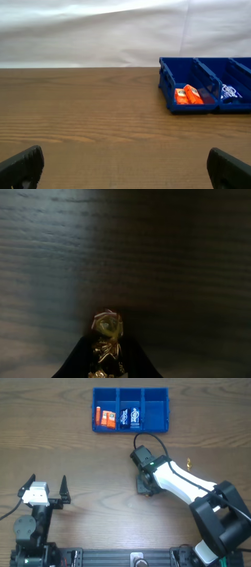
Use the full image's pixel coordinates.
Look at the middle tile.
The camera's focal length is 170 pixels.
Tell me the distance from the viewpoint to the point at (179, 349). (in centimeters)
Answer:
~10.0 cm
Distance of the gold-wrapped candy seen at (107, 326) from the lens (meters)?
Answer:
~0.086 m
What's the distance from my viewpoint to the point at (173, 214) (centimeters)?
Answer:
~7.3 cm
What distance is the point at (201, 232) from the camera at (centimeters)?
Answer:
~7.6 cm
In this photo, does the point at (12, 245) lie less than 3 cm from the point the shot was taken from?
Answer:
no
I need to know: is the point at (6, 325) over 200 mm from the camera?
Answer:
no
